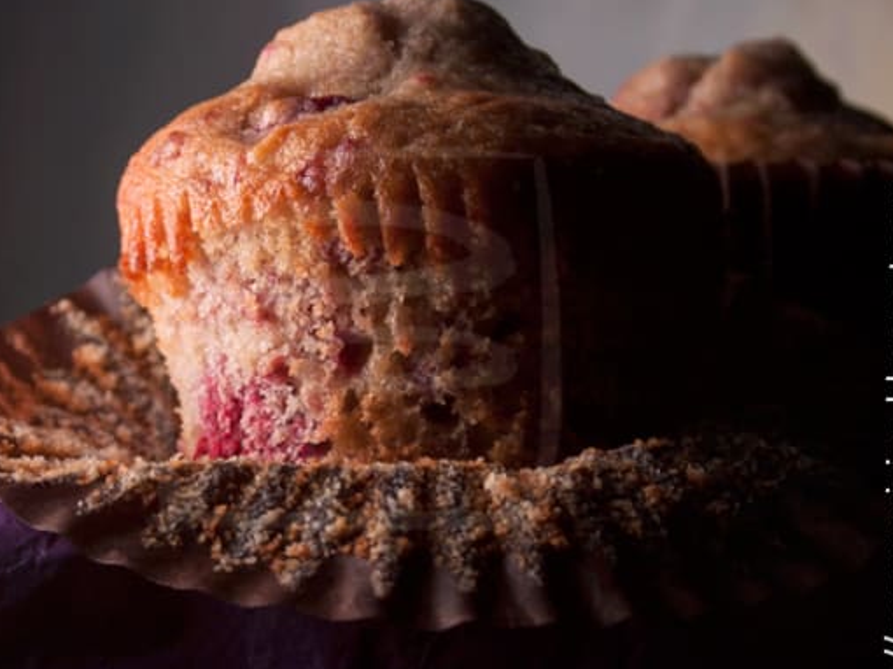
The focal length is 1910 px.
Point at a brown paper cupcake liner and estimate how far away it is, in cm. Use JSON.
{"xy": [370, 524], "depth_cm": 20.8}
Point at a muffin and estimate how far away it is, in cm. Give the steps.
Location: (417, 251)
Opposite edges: (123, 225), (717, 272)
Apparent span = sqrt((717 - 123)^2 + (272 - 225)^2) = 596 px
Physical span: about 7.2 cm
Distance from the camera = focal length * physical span / apparent span = 1910 * 7.2 / 596 = 23.1 cm
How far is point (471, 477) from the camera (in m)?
0.22
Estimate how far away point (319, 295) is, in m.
0.23
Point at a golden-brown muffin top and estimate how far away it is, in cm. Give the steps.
Location: (365, 119)
Opposite edges: (123, 183), (690, 146)
Apparent span = sqrt((690 - 123)^2 + (183 - 146)^2) = 568 px
Physical span: about 7.1 cm
Distance from the camera = focal length * physical span / apparent span = 1910 * 7.1 / 568 = 23.9 cm
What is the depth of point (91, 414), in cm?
28.1
